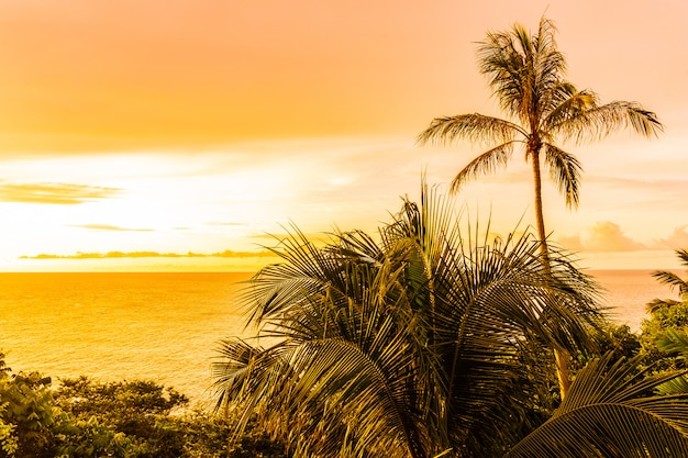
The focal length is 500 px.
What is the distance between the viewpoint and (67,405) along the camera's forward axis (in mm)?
16984

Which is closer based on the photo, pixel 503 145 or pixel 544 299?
pixel 544 299

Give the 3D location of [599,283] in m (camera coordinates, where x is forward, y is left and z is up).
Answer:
(5.69, -2.93, -0.63)

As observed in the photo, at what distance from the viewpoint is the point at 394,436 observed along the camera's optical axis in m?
4.97

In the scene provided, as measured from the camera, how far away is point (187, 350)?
61.0 meters

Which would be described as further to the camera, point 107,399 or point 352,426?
point 107,399

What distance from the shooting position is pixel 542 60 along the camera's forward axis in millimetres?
14844

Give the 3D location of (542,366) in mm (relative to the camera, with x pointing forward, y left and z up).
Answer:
(5477, -2188, -1515)

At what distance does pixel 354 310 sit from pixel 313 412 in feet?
4.35

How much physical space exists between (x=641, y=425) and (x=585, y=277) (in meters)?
1.81

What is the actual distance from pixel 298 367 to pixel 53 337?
3225 inches

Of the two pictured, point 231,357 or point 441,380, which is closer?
point 441,380

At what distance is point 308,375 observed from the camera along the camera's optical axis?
4555 mm

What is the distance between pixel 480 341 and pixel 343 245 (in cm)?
215

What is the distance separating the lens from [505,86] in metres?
15.0

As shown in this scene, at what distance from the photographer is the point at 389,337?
5.16 meters

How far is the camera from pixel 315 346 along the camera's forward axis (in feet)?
15.8

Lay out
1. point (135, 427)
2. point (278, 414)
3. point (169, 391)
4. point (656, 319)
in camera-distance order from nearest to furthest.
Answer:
point (278, 414) < point (135, 427) < point (656, 319) < point (169, 391)

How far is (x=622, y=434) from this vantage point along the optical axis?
408 cm

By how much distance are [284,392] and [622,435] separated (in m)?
2.89

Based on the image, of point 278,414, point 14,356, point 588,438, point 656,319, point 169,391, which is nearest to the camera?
point 588,438

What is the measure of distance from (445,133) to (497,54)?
2.85m

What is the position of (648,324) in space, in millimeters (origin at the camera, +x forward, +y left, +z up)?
(17516, -10759, -3373)
